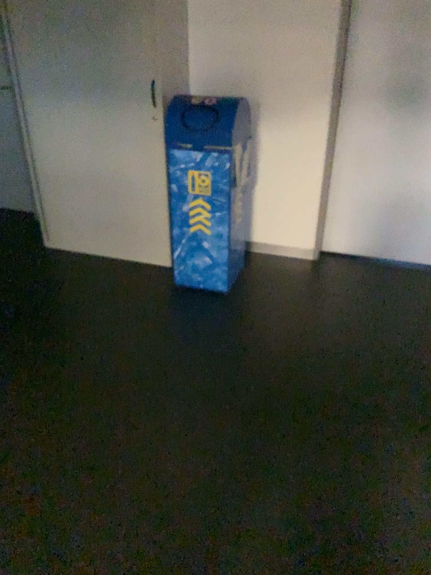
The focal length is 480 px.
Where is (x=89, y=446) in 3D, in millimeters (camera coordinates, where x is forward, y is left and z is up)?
(1876, 484, -642)

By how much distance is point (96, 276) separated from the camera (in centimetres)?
312

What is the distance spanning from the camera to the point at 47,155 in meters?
3.17

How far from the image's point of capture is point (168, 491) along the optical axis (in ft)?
5.57

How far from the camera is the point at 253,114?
303 centimetres

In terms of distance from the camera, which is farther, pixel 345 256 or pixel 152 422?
pixel 345 256

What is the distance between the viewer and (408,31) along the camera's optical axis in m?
2.69

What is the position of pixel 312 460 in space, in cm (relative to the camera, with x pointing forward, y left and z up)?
(183, -37, -68)

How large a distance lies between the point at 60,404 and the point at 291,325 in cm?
125

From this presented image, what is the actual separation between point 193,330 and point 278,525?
3.91 feet

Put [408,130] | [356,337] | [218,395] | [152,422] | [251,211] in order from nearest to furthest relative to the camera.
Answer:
[152,422] < [218,395] < [356,337] < [408,130] < [251,211]

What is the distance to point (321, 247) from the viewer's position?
345cm

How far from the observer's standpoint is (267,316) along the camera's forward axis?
2711 mm

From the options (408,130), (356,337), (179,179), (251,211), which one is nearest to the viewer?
(356,337)

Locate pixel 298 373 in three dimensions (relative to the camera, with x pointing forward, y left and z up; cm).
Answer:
(228, -40, -43)

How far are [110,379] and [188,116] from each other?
4.56ft

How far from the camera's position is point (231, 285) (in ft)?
9.77

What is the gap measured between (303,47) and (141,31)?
0.92m

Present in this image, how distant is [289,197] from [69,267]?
5.06 ft

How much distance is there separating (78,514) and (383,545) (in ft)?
3.26

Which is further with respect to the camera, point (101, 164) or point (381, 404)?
point (101, 164)

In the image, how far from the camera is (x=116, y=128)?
292 cm

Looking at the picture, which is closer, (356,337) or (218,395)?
(218,395)
